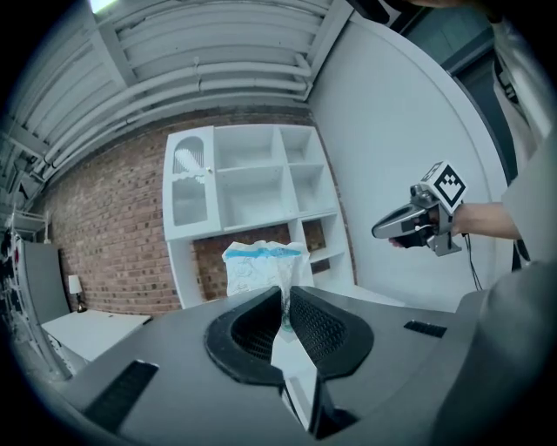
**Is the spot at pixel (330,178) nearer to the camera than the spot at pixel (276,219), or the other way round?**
the spot at pixel (276,219)

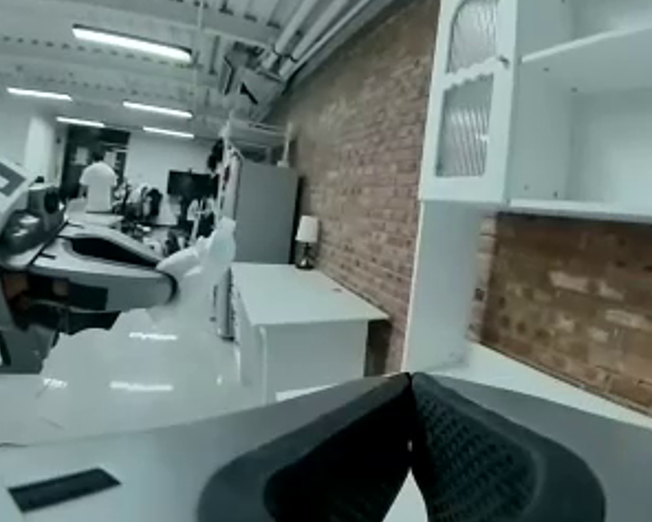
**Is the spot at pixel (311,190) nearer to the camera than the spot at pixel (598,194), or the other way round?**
the spot at pixel (598,194)

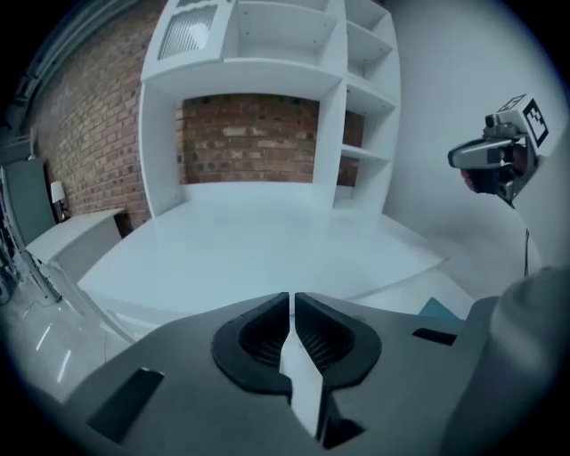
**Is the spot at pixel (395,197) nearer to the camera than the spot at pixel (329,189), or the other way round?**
the spot at pixel (329,189)

